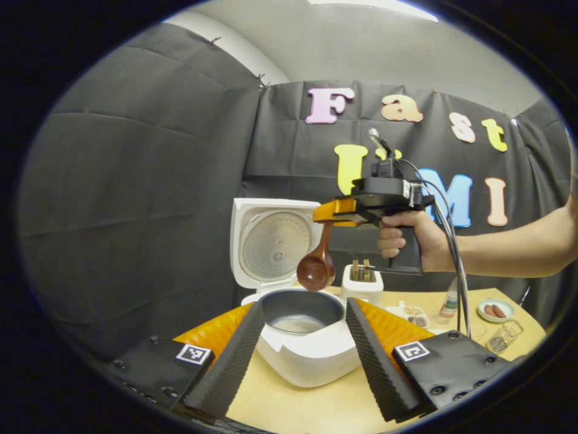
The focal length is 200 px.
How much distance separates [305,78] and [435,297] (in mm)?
3181

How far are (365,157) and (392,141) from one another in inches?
7.74

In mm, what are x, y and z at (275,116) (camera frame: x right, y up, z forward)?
(-95, 723, 1068)

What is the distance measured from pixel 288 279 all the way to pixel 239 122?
995mm

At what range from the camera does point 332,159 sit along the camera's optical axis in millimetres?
964

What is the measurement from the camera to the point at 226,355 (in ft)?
0.221

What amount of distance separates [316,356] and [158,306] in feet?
2.444

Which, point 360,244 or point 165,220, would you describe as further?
point 360,244

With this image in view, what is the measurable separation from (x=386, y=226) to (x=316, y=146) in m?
0.869

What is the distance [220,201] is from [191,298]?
0.563 meters

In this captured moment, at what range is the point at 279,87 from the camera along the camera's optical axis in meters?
1.073

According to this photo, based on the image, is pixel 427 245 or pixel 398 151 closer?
pixel 427 245

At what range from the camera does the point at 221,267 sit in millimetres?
932

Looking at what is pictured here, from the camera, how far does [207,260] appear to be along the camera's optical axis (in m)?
0.862

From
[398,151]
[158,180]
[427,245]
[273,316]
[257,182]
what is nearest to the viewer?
[427,245]

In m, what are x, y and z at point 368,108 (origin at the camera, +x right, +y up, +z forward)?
(0.460, 0.738, 0.897)

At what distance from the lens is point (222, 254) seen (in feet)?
3.102

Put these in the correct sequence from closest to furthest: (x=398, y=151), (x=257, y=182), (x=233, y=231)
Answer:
(x=233, y=231) < (x=398, y=151) < (x=257, y=182)

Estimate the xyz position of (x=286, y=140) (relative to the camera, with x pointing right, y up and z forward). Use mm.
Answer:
(-21, 509, 1041)

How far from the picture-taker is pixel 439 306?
0.536m

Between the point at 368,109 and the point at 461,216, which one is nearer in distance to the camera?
the point at 461,216

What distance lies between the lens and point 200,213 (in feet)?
2.729

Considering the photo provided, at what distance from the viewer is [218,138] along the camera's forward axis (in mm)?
873
